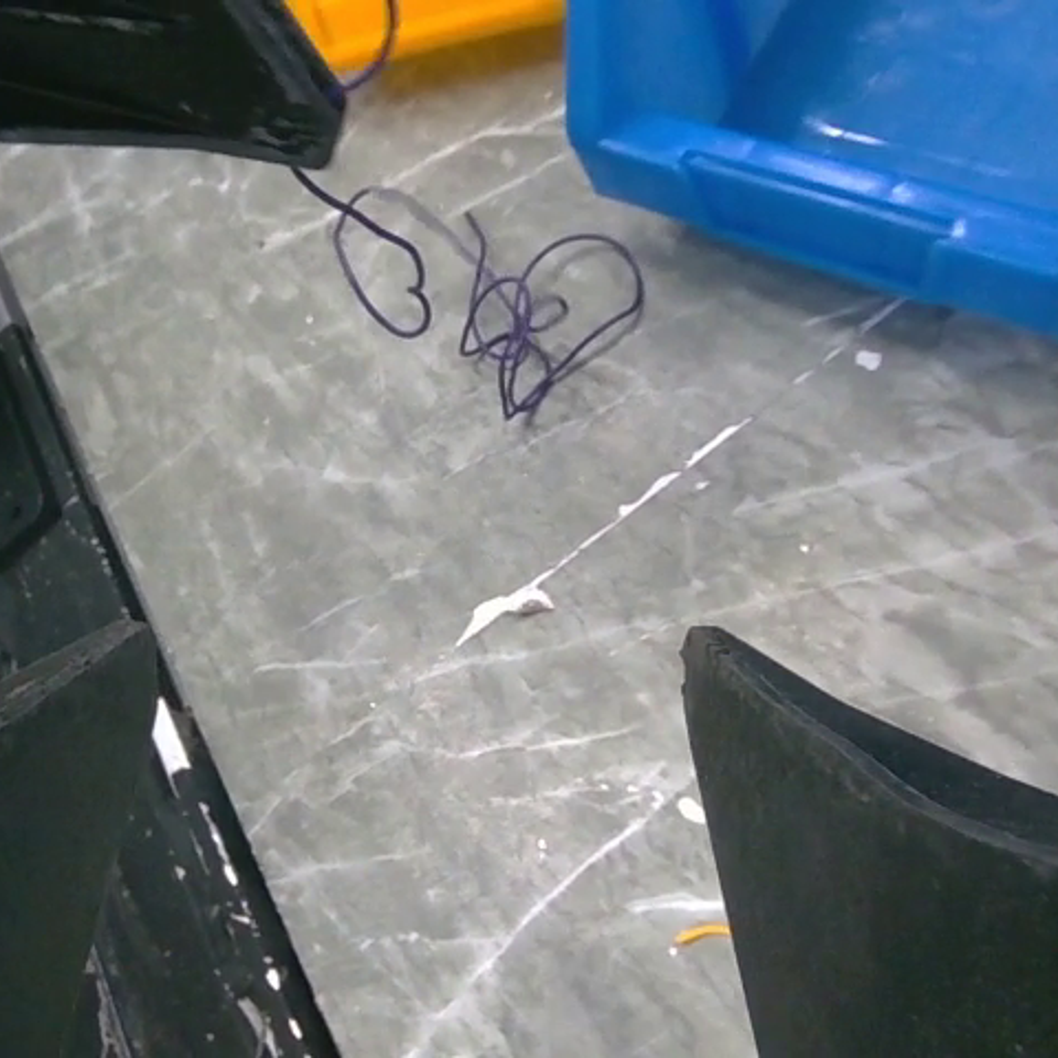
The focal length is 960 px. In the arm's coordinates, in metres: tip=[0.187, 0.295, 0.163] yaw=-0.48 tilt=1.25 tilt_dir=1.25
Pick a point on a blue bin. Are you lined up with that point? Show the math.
Blue bin: pixel (944, 148)
Spot straight below the gripper: (656, 749)
Offset right in the image ≈ 0.103 m
Offset up in the image ≈ 0.175 m
Image right, in the arm's axes = (cos(yaw), sin(yaw)) = (cos(-0.48), sin(-0.48)) = (0.887, -0.462)
Image up, in the arm's axes = (-sin(yaw), cos(yaw)) = (0.462, 0.887)
Move = offset right * image right + offset up * image up = 0.103 * (0.887, -0.462) + 0.175 * (0.462, 0.887) = (0.172, 0.108) m
Goal = tip + move = (0.187, 0.295) + (0.172, 0.108) = (0.359, 0.403) m
Length of the move = sqrt(0.172^2 + 0.108^2) = 0.203 m
Lined up (within 0.02 m)? 0.203 >= 0.02, so no
